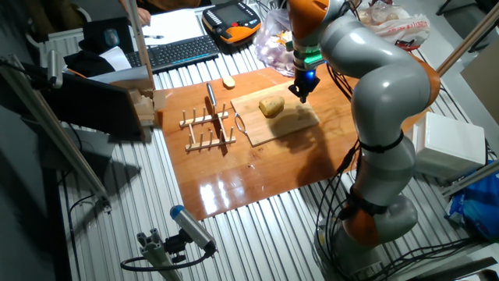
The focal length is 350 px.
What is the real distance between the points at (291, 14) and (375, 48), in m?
0.304
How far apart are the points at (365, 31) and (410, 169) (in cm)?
36.7
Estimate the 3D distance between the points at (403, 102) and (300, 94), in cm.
55.1
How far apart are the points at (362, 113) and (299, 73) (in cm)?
45.2
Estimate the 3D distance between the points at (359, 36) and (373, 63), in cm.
7.7
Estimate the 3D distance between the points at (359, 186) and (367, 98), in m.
0.274
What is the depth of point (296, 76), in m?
1.246
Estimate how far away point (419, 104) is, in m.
0.804
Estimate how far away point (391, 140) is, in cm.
83.1
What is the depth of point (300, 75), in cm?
122.6
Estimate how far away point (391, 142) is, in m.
0.834
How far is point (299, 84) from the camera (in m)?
1.260
